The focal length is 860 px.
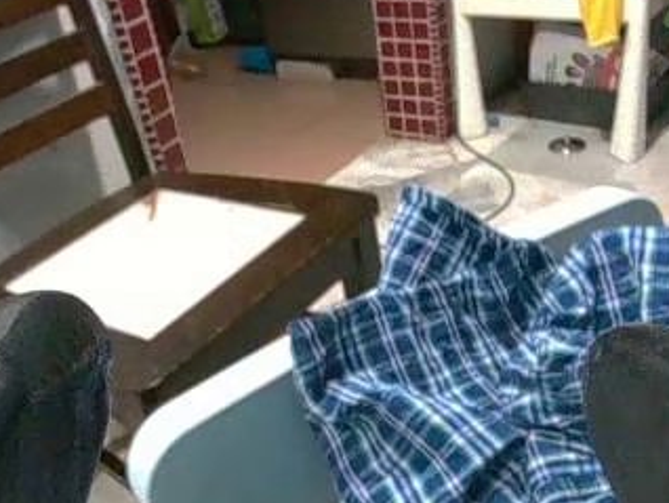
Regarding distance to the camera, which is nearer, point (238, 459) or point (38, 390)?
point (38, 390)

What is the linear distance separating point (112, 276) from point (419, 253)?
60.5 cm

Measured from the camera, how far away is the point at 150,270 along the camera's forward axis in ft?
3.293

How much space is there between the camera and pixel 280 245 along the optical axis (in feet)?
3.283

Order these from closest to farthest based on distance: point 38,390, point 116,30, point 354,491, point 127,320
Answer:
point 38,390
point 354,491
point 127,320
point 116,30

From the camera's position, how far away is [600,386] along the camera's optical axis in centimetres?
10.4

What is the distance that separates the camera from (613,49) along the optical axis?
186.0 cm

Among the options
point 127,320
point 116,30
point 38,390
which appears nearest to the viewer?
point 38,390

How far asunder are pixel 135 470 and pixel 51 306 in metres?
0.383

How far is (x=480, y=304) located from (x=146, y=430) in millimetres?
201

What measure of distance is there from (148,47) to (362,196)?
0.473 meters

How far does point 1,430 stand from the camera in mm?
67

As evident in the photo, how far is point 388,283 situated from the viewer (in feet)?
1.576

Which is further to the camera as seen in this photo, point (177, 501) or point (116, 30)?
point (116, 30)

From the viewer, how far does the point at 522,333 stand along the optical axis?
0.494 metres

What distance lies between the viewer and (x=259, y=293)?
917mm

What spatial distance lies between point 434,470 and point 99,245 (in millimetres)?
766

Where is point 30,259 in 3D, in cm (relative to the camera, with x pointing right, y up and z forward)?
(-38.7, -1.2, 106.3)

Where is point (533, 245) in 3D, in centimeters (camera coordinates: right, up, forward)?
(11.5, 0.2, 50.3)

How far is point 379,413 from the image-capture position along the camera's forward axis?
0.424 metres

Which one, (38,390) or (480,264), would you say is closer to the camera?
(38,390)

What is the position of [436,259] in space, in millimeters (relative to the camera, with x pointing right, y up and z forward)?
(57, -6, 485)

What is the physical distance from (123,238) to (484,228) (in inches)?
27.00
